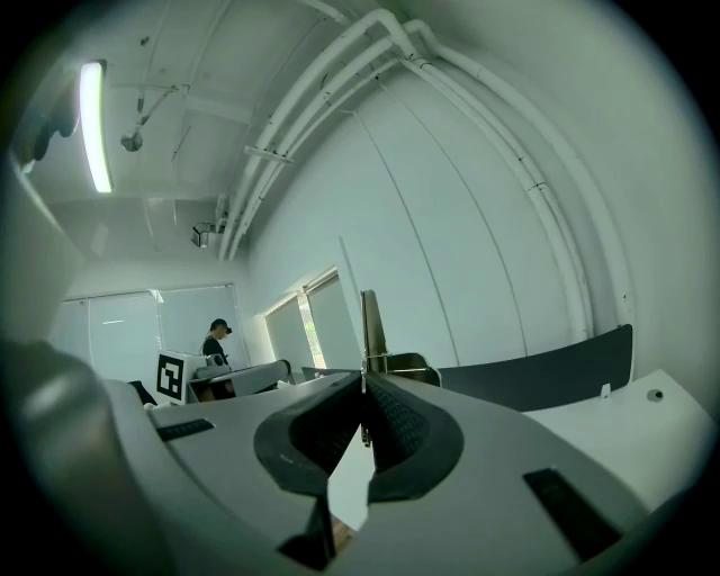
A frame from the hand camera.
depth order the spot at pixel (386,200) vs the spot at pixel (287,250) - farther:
the spot at pixel (287,250)
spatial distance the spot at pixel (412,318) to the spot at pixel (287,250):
141.6 cm
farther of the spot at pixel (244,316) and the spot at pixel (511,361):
the spot at pixel (244,316)
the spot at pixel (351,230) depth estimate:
108.1 cm
